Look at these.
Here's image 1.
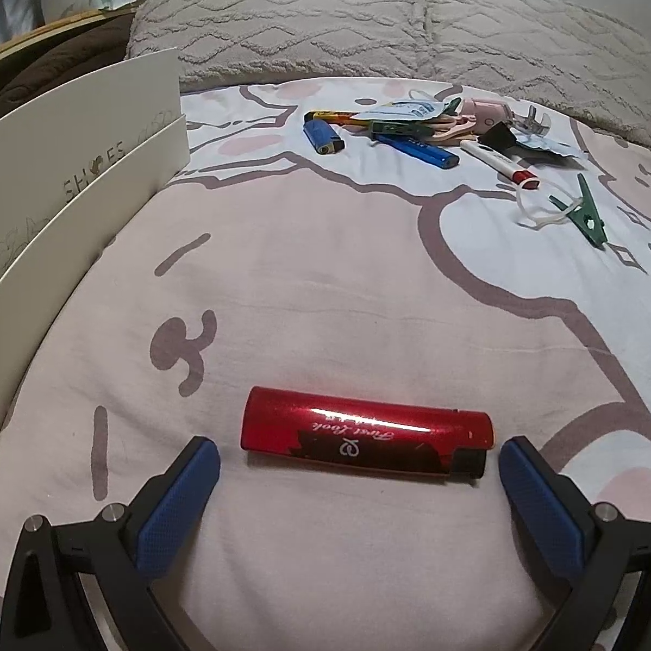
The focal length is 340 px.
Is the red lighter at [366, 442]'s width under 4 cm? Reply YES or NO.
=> YES.
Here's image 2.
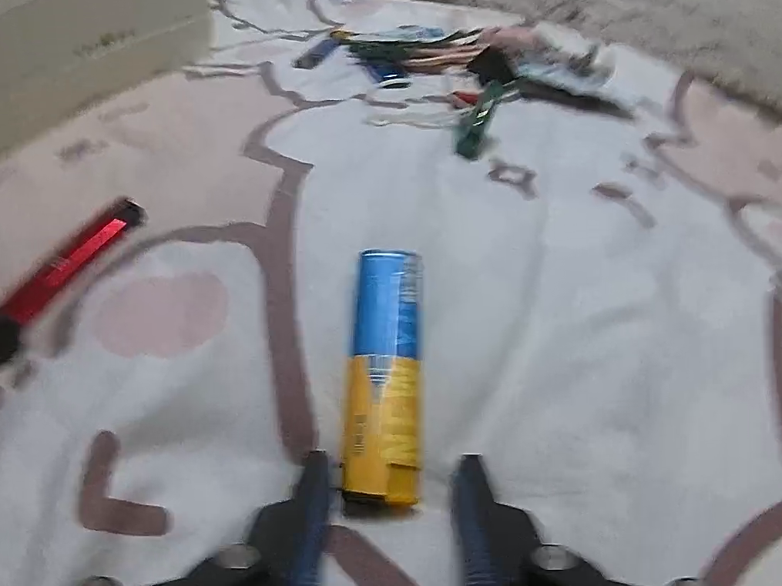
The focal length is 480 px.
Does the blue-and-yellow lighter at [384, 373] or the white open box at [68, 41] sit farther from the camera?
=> The white open box, by depth.
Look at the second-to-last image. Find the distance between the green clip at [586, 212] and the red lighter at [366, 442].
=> They're about 19.4 cm apart.
